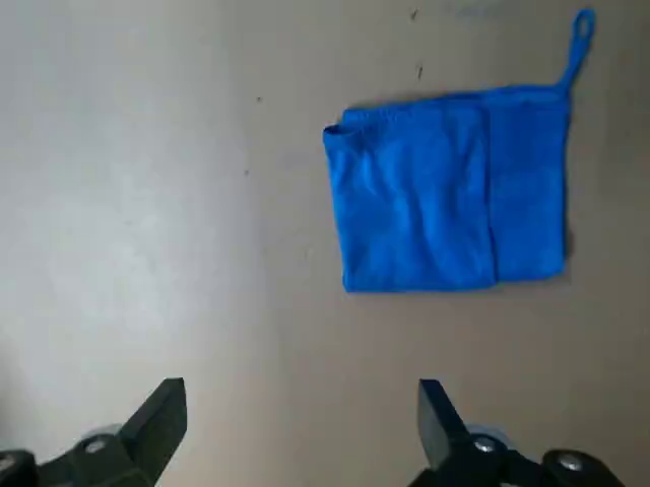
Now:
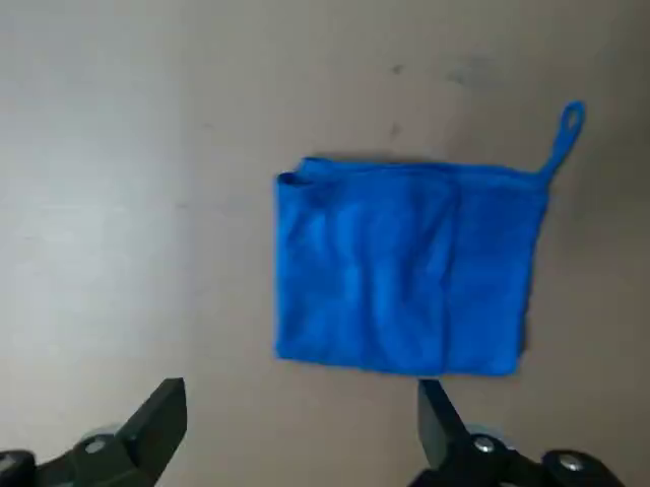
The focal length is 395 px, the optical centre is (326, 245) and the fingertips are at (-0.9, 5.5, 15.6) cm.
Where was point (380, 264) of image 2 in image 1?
[425, 194]
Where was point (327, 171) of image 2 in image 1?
[365, 118]
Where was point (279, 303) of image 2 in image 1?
[342, 243]
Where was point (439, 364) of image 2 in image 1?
[491, 276]
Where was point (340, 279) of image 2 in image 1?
[392, 213]
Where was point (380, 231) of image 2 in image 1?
[420, 163]
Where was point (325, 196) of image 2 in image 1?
[367, 139]
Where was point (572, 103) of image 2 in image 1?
[581, 11]
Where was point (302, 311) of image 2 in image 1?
[363, 248]
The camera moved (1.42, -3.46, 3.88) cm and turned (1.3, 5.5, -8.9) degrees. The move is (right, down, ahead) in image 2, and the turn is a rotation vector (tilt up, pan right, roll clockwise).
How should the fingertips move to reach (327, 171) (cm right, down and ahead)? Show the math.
Match in image 1: (365, 118)
Lens distortion: small
Without the rotation = (365, 118) rotated by (-1.3, -5.5, 8.9) degrees = (345, 133)
Parallax in y = 133 − 171 = -38 px
Pixels from centre = 133 − 245 = -112 px
Depth = (focal length × move down − pixels from centre × move ahead) ÷ parallax = (395 × (-3.46) − (-112) × 3.88) ÷ (-38) = (-1366.7 − (-434.56)) ÷ (-38) = -932.14 ÷ (-38) = 24.5 cm
Right of the camera = (x − centre x) × depth ÷ focal length = (327 − 326) × 24.5 ÷ 395 = 0.1 cm
Down from the camera = (y − centre y) × depth ÷ focal length = (171 − 245) × 24.5 ÷ 395 = -4.6 cm
Offset = (right, down, depth) − fingertips = (0.1, -4.6, 24.5) − (-0.9, 5.5, 15.6) = (1.0, -10.1, 8.9) cm
Between the fingers? no
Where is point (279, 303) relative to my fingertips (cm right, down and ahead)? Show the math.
Match in image 1: (342, 243)
Lens distortion: small
Without the rotation = (342, 243) rotated by (-1.3, -5.5, 8.9) degrees = (304, 251)
Parallax in y = 251 − 303 = -52 px
Pixels from centre = 251 − 245 = 6 px
Depth = (focal length × move down − pixels from centre × move ahead) ÷ parallax = (395 × (-3.46) − 6 × 3.88) ÷ (-52) = (-1366.7 − 23.28) ÷ (-52) = -1389.98 ÷ (-52) = 26.7 cm
Right of the camera = (x − centre x) × depth ÷ focal length = (279 − 326) × 26.7 ÷ 395 = -3.2 cm
Down from the camera = (y − centre y) × depth ÷ focal length = (303 − 245) × 26.7 ÷ 395 = 3.9 cm
Offset = (right, down, depth) − fingertips = (-3.2, 3.9, 26.7) − (-0.9, 5.5, 15.6) = (-2.3, -1.6, 11.1) cm
Between the fingers? no
